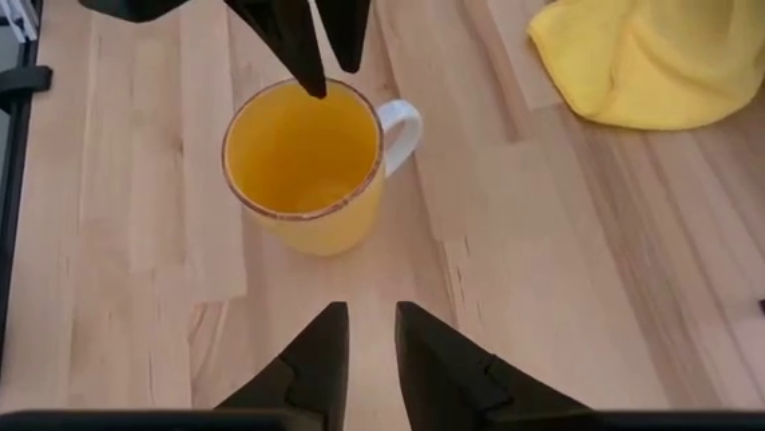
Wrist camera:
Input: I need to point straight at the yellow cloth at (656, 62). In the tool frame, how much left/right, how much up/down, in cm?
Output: right: 22.7 cm and up: 6.9 cm
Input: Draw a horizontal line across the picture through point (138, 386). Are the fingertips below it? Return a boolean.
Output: false
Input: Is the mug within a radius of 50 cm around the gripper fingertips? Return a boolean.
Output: true
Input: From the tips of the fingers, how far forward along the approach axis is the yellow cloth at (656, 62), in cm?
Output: 25.2 cm
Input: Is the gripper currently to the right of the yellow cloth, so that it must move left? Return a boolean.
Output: false
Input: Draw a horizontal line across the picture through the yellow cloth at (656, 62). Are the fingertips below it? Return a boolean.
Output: true
